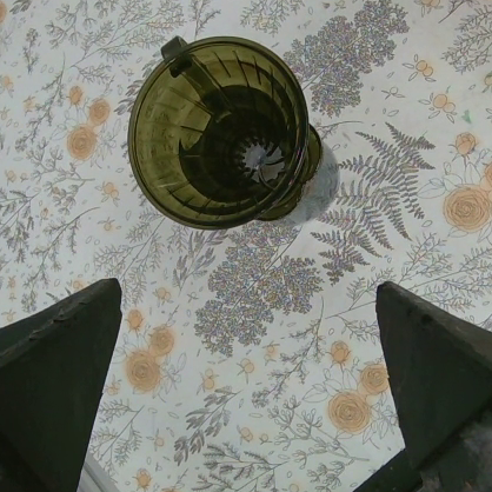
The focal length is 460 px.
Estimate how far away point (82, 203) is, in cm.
52.1
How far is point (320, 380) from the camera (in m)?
0.44
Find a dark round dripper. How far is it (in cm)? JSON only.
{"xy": [227, 148], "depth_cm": 31.8}
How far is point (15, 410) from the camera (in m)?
0.08
